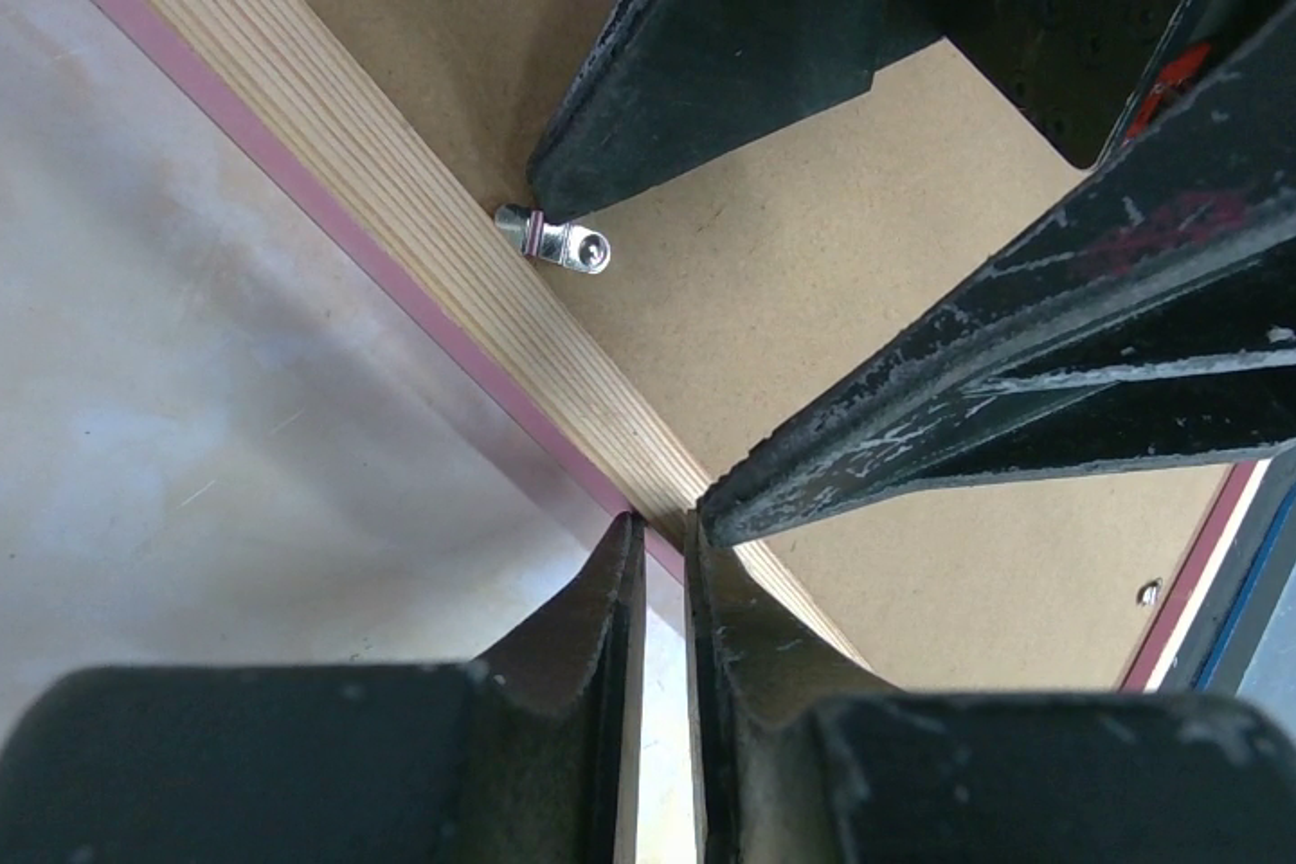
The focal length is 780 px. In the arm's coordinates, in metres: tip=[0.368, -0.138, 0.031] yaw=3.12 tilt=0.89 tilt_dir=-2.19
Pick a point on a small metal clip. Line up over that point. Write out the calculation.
Small metal clip: at (569, 243)
Where the gripper would land: (664, 532)
Offset right in the image ≈ -0.017 m
Offset up in the image ≈ 0.054 m
Image right, in the arm's axes = (cos(yaw), sin(yaw)) = (cos(3.12), sin(3.12)) = (-1.000, 0.022)
Image up, in the arm's axes = (-sin(yaw), cos(yaw)) = (-0.022, -1.000)
Move = offset right × image right + offset up × image up = -0.017 × (-1.000, 0.022) + 0.054 × (-0.022, -1.000) = (0.016, -0.054) m
Target = tip + move = (0.368, -0.138) + (0.016, -0.054) = (0.384, -0.192) m
Length of the move = √(0.016² + (-0.054)²) = 0.056 m
Already lined up (within 0.02 m)? 0.056 ≥ 0.02, so no
